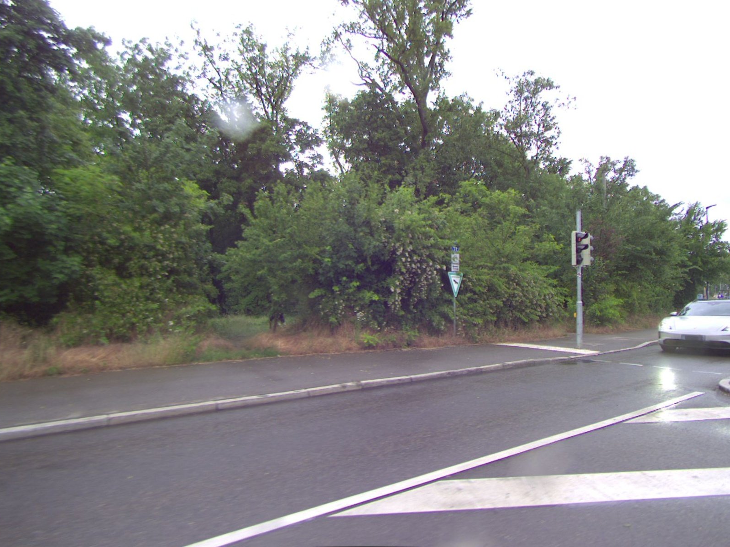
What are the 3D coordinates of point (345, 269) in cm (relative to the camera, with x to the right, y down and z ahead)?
(-55, -10, 1240)

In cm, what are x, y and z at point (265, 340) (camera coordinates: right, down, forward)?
(-257, 166, 1166)

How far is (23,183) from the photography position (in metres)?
9.18

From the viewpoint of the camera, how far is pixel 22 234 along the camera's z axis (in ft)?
29.9

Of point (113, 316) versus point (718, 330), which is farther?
point (718, 330)

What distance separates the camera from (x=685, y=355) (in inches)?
408

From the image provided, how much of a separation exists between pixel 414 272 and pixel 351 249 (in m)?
1.89

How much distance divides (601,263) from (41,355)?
63.4 feet

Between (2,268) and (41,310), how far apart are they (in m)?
2.30

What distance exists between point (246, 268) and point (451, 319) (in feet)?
20.8

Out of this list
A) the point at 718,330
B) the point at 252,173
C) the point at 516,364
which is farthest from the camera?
the point at 252,173

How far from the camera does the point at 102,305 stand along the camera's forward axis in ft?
33.6

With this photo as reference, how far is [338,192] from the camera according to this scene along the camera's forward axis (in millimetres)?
12869

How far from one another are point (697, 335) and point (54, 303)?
16.1 m

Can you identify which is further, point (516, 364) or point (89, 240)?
point (89, 240)

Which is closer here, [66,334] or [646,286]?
[66,334]

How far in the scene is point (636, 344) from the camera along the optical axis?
13226mm

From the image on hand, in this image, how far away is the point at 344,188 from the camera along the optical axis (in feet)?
41.0

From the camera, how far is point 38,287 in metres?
9.85

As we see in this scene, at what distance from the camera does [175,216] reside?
469 inches

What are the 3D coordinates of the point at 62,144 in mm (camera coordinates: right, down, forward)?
(-8034, -3282, 12029)

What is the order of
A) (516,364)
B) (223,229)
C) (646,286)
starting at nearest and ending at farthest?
1. (516,364)
2. (646,286)
3. (223,229)

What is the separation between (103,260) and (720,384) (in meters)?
12.5
